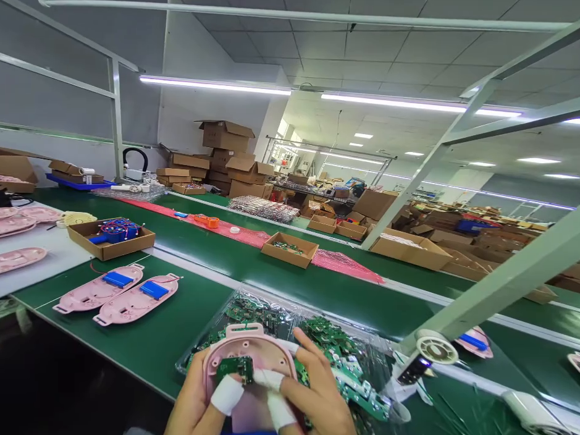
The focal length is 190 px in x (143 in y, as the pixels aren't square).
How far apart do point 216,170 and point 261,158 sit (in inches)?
59.44

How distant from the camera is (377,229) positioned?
121.7cm

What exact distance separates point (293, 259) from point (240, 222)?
73.6 cm

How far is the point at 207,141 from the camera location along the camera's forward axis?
263.3 centimetres

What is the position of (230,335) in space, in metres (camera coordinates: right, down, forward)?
(-0.064, 0.169, 0.199)

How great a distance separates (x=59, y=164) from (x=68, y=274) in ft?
3.908

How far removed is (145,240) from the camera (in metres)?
0.601

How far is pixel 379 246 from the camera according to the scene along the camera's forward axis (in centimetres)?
125.8

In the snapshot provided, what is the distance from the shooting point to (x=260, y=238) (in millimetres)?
969

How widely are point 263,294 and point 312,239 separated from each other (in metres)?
0.908

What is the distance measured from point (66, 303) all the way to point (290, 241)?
816 mm

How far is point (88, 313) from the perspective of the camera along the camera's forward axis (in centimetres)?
34.4

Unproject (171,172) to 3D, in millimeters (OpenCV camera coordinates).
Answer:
(-954, -491, 1432)

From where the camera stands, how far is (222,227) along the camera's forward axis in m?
0.959

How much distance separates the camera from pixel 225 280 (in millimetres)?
575

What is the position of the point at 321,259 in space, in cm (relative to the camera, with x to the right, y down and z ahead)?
(13.7, 26.1, 95.0)

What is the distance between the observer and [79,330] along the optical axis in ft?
1.043
